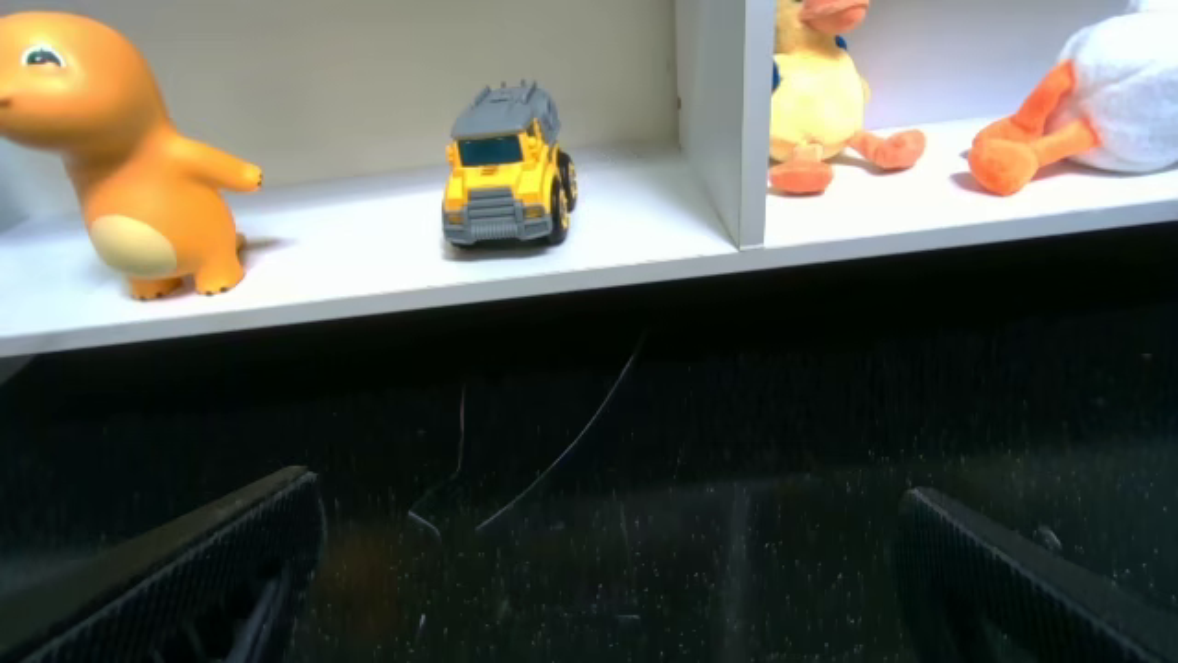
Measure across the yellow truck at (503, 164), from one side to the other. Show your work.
Actual size ≈ 7.1 cm
Opposite edges: (452, 165), (572, 163)
Size in pixels = √((572 - 452)² + (165 - 163)²) = 120 px
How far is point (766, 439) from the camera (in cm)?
31.3
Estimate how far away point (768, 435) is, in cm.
31.6
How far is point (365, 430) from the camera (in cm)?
36.1
